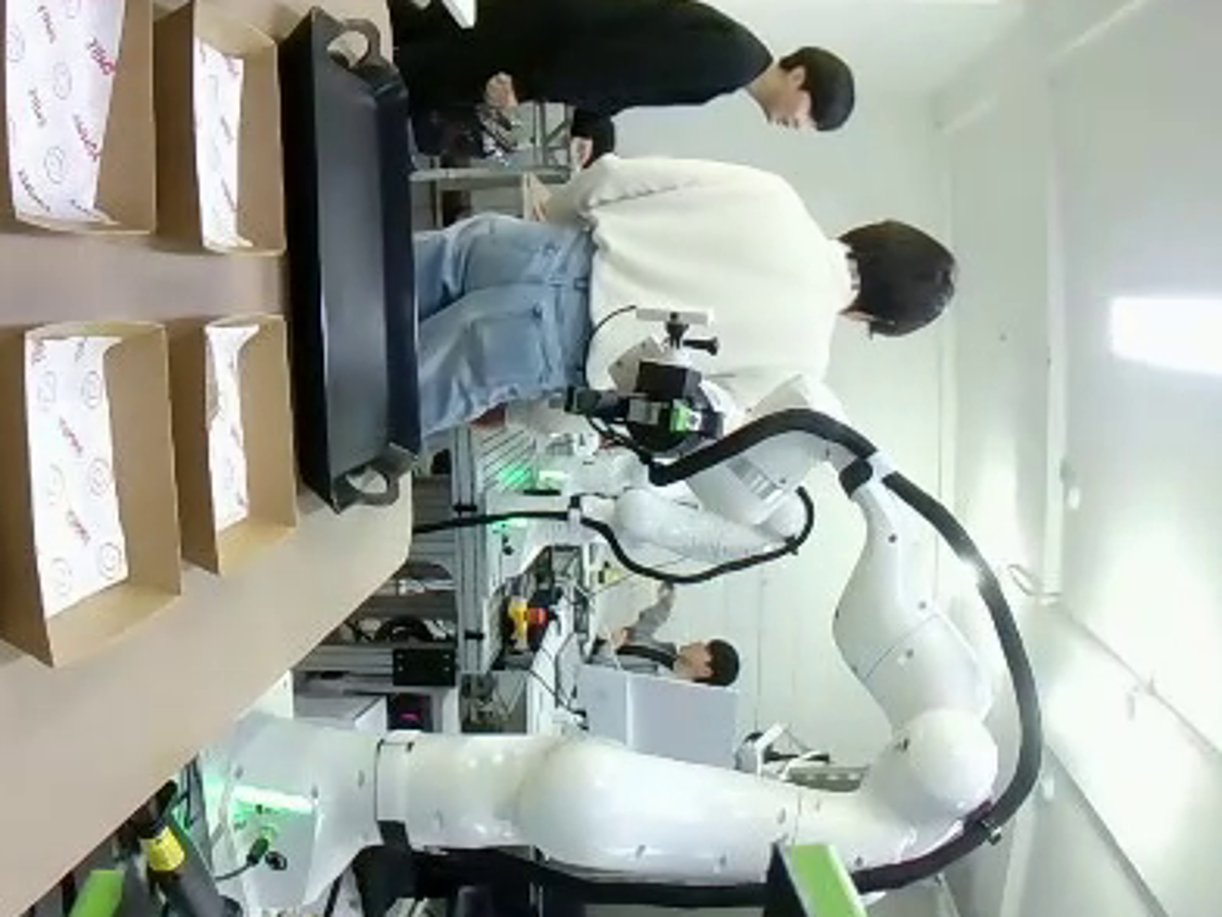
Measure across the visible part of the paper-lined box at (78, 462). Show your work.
Physical span: about 15.3 cm
Edge pixels: (69, 327), (91, 650)
Span in pixels = sqrt((91 - 69)^2 + (650 - 327)^2) = 324 px
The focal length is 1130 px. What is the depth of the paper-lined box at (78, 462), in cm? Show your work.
Distance from the camera = focal length * physical span / span in pixels = 1130 * 15.3 / 324 = 53.4 cm
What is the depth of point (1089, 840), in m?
3.446
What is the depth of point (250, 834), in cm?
102.8
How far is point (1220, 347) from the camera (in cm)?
270.8
